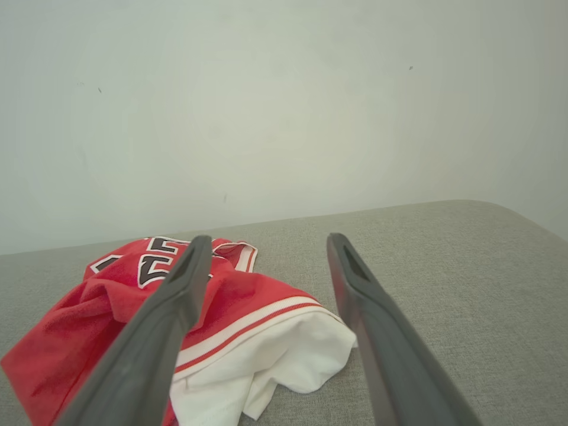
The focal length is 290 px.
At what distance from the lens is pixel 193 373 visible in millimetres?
188

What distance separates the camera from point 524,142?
0.57 meters

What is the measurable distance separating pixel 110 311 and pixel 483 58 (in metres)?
0.67

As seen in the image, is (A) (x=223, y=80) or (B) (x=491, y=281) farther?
(A) (x=223, y=80)

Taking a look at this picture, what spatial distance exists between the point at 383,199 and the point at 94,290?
0.56 meters

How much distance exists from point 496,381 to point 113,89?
0.69 meters

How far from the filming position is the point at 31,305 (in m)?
0.32

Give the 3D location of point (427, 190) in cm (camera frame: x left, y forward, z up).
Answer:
(-29.9, 60.7, 4.6)

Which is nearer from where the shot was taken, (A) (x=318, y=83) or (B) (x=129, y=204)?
(A) (x=318, y=83)

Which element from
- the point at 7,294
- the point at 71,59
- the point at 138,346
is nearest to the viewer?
the point at 138,346

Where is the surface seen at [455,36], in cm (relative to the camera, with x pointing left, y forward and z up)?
(-29.4, 51.2, 30.3)

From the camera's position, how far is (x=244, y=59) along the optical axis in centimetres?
53.0

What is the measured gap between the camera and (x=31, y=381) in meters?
0.14

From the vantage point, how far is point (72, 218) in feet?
2.10

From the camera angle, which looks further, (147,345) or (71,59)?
(71,59)

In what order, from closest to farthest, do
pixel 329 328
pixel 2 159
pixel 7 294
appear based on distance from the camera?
pixel 329 328 → pixel 7 294 → pixel 2 159

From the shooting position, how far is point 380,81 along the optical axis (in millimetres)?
540

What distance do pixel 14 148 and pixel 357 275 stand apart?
783 millimetres

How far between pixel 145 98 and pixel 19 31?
0.25 m

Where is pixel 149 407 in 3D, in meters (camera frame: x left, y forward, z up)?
(0.028, 0.057, -0.041)

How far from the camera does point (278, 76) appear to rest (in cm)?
53.9

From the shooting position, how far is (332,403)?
0.612 feet

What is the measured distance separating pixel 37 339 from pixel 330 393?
0.607 ft
